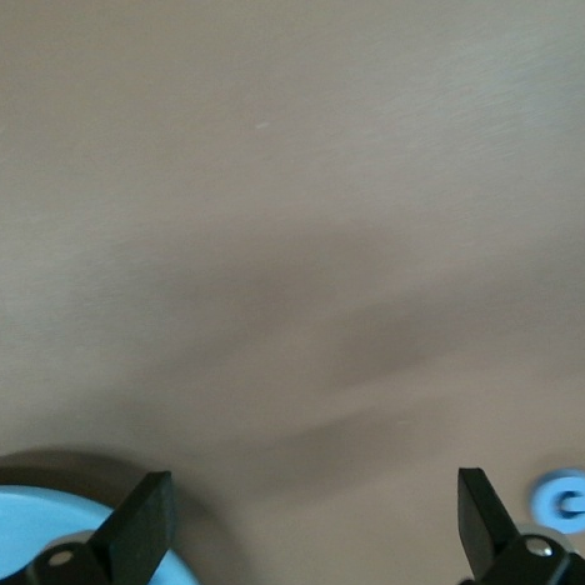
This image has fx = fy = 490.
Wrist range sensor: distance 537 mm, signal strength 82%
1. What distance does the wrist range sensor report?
537 mm
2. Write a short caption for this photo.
Robot gripper above a plain surface
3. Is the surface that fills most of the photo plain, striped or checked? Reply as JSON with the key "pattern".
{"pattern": "plain"}
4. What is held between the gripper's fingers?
Nothing
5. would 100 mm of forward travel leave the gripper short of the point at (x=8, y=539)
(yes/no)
No.
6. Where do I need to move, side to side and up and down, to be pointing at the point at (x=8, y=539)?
Left 156 mm, down 65 mm.
